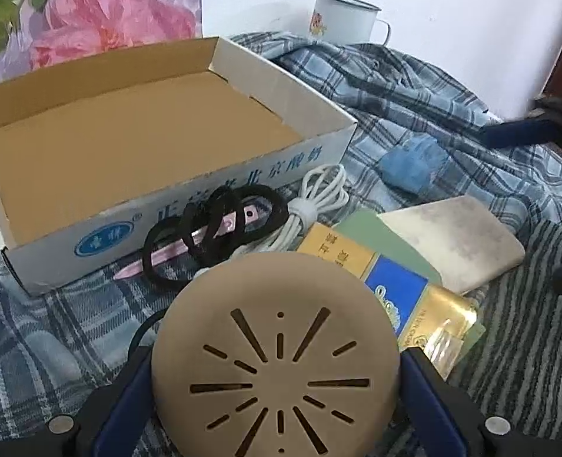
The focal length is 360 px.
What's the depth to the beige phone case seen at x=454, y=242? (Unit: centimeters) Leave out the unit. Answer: 21.1
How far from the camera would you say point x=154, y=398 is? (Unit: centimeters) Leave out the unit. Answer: 9.8
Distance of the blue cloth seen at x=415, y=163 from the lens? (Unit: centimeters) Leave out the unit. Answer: 25.3
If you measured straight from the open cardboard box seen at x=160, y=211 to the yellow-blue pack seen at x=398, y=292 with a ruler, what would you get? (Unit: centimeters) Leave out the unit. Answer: 11.6
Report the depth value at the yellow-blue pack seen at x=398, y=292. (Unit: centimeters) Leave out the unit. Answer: 13.5
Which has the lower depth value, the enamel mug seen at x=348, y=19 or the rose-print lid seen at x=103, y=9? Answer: rose-print lid
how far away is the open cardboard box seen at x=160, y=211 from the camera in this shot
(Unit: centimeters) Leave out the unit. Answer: 17.1
